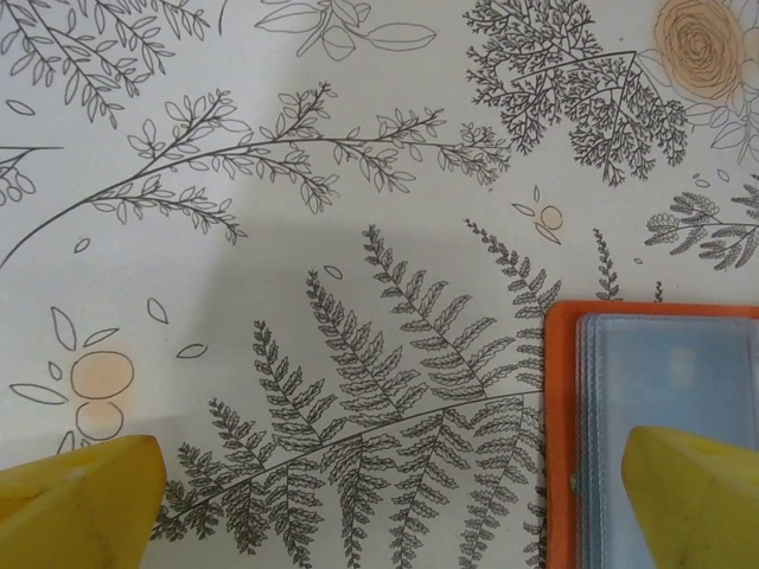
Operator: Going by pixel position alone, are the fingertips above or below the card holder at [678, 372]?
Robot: The fingertips appear below the card holder at [678, 372] in the photo.
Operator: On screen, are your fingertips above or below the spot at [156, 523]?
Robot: In the shot, the fingertips are above the spot at [156, 523].
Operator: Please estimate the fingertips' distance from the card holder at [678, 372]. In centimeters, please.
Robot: It measures 9 cm.
